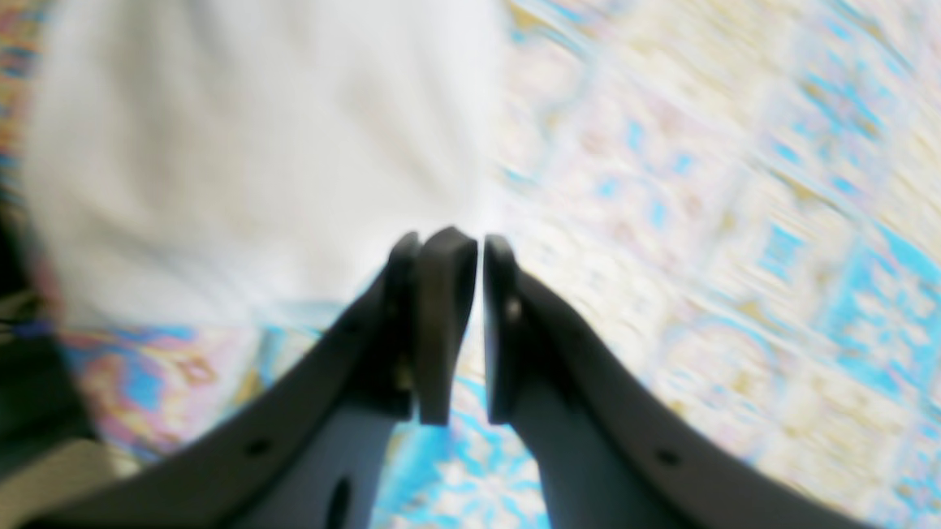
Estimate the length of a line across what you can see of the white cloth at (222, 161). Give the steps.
True size ≈ 19.5 cm
Opposite edges: (23, 161), (486, 161)
Size in pixels = 486 − 23 = 463 px
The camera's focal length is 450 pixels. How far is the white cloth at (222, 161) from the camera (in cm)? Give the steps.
Depth = focal length × true size / size in pixels = 450 × 19.5 / 463 = 19.0 cm
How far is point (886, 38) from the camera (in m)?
0.250
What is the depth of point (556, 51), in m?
0.217
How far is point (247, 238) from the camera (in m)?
0.198
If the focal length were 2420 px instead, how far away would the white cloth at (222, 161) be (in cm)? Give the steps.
Depth = focal length × true size / size in pixels = 2420 × 19.5 / 463 = 101.9 cm
